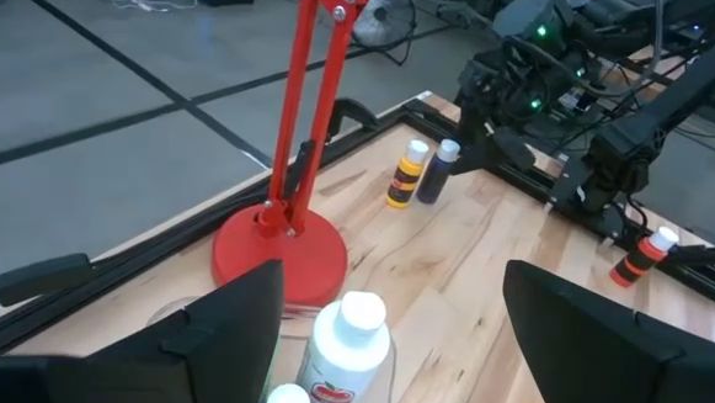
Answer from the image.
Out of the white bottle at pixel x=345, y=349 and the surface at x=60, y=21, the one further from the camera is the surface at x=60, y=21.
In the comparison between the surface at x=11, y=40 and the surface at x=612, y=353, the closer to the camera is the surface at x=612, y=353.
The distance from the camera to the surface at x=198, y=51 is 2.7 m.
